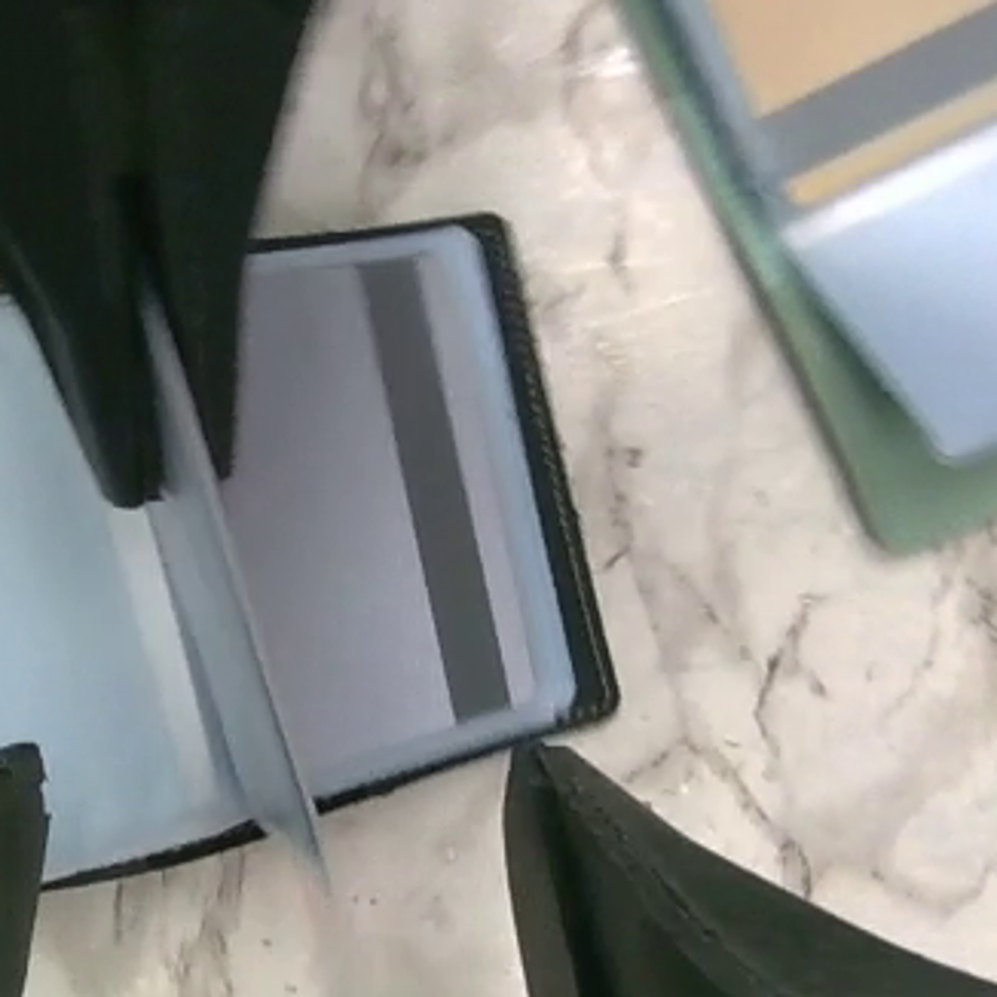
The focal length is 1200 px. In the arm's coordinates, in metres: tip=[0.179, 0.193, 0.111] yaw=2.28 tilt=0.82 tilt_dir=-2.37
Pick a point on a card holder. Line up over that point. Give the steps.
Card holder: at (325, 625)
Where the gripper would land: (326, 709)
Error right in the picture ≈ 0.000 m
Error up in the picture ≈ 0.015 m
Picture right, in the arm's axes = (cos(yaw), sin(yaw)) = (cos(2.28), sin(2.28)) = (-0.651, 0.759)
Picture up, in the arm's axes = (-sin(yaw), cos(yaw)) = (-0.759, -0.651)
Move = error right * picture right + error up * picture up = 0.000 * (-0.651, 0.759) + 0.015 * (-0.759, -0.651) = (-0.011, -0.010) m
Goal = tip + move = (0.179, 0.193) + (-0.011, -0.010) = (0.168, 0.183) m
Distance to move = sqrt((-0.011)^2 + (-0.010)^2) = 0.015 m
Already lined up (within 0.02 m)? 0.015 < 0.02, so yes
